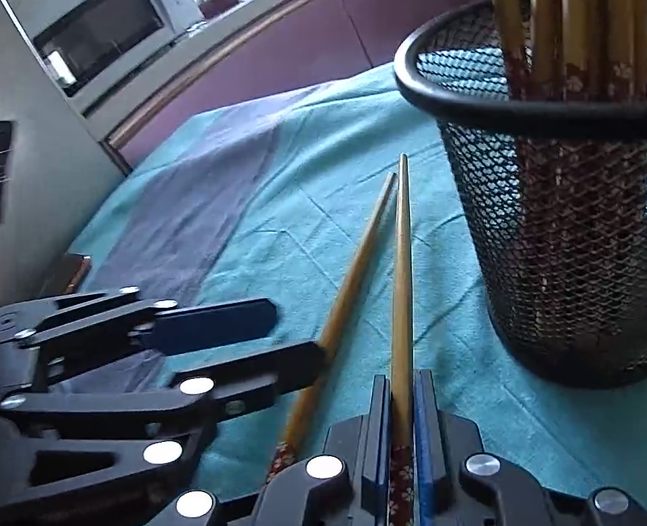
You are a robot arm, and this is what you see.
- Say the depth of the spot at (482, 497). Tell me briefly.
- 67 mm, roughly.
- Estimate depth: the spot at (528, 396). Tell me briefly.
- 113 mm.
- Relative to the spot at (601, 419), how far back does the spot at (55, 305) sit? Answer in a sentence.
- The spot at (55, 305) sits 58 mm further back.
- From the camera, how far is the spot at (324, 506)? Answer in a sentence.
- I'd estimate 70 mm.
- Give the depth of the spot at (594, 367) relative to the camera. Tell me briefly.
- Maybe 99 mm.
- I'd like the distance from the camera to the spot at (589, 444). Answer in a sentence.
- It's 94 mm away.
